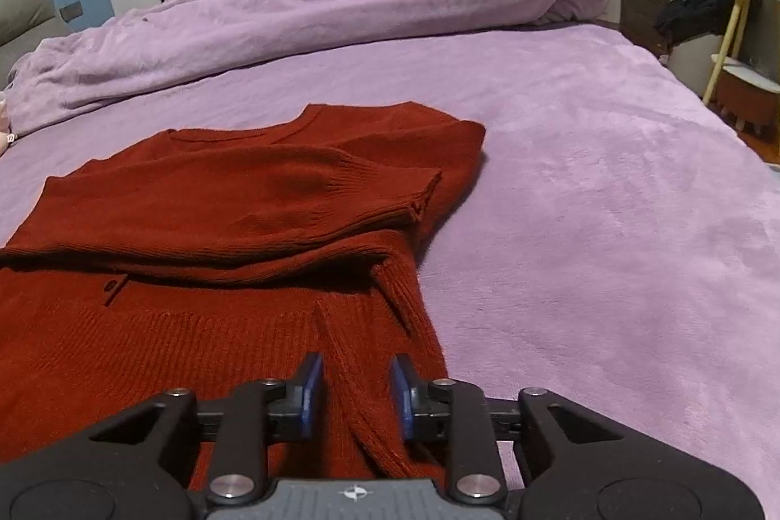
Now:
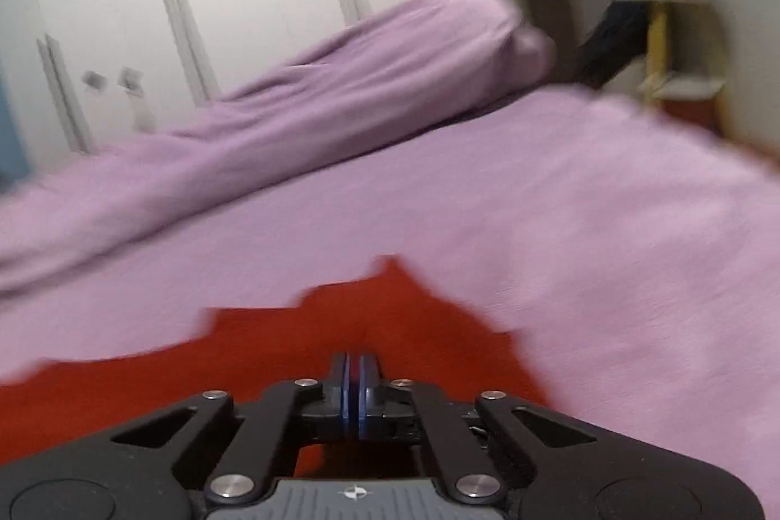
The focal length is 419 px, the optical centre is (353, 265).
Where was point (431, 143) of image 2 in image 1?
[484, 39]
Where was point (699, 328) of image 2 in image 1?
[599, 168]
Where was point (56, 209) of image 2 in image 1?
[158, 37]
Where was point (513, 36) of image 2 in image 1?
out of view
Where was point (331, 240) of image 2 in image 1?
[394, 83]
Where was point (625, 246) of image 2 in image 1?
[577, 123]
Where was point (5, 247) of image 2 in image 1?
[106, 64]
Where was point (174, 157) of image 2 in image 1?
[272, 9]
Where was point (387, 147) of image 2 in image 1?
[451, 34]
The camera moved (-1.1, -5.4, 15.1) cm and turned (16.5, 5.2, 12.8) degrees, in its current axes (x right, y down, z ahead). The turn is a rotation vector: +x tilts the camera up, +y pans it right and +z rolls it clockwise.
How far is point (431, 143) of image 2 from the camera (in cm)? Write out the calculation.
Match in image 1: (484, 39)
Lens distortion: too large to triangulate
Depth ~ 48.0 cm
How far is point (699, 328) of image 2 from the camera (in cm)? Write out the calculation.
Match in image 1: (599, 168)
Lens distortion: too large to triangulate
Depth ~ 13.5 cm
